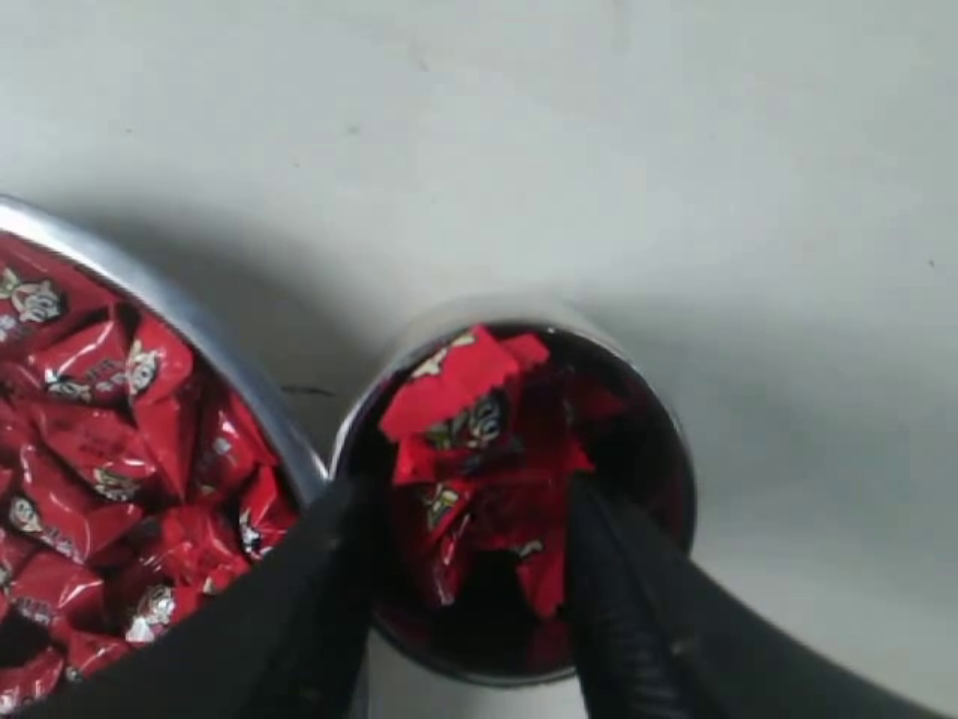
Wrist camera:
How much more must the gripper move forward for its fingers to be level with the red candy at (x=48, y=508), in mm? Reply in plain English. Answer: Along the tool axis, the red candy at (x=48, y=508) sits beyond the tool tip by 62 millimetres.
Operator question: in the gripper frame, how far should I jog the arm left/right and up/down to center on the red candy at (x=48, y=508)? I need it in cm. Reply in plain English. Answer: The in-plane displacement from the gripper axis to the red candy at (x=48, y=508) amounts to 10.8 centimetres to the left and 3.8 centimetres down.
